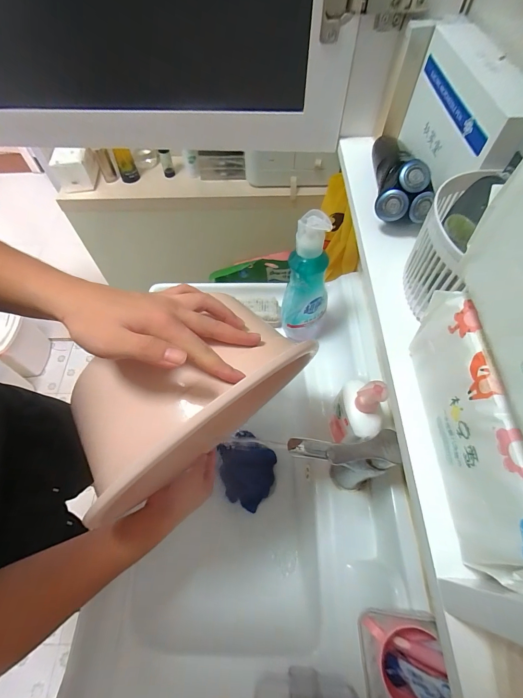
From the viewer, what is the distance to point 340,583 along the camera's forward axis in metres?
0.497

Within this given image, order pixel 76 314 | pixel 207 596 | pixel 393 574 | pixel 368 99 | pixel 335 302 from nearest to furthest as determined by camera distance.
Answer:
pixel 76 314 → pixel 368 99 → pixel 393 574 → pixel 207 596 → pixel 335 302

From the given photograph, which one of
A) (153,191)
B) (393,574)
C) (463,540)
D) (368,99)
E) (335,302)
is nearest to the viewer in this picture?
(463,540)

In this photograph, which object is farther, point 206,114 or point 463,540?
point 206,114

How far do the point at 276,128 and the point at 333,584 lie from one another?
68.2cm

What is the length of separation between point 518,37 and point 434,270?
347 millimetres

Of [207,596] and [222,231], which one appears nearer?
[207,596]

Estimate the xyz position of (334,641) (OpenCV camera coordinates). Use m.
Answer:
(0.100, 0.408, 0.450)

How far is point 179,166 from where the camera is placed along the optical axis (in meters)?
0.954

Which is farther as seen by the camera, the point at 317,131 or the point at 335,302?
the point at 335,302

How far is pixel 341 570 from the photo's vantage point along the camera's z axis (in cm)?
50.9

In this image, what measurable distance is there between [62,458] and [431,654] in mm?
610

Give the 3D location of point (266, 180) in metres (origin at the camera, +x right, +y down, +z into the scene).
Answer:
(0.013, -0.473, 0.881)

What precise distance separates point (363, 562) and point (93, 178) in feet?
3.539

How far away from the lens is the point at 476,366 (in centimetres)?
18.5

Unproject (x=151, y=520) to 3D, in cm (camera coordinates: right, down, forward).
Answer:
(-15.4, 23.8, 43.9)

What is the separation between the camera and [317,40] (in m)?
0.352

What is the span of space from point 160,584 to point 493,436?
618 millimetres

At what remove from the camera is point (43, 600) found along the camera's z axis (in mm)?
328

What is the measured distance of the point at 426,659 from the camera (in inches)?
13.35

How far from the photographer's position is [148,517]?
1.456ft

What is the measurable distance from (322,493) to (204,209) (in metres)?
0.780

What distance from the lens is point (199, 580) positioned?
57.5cm
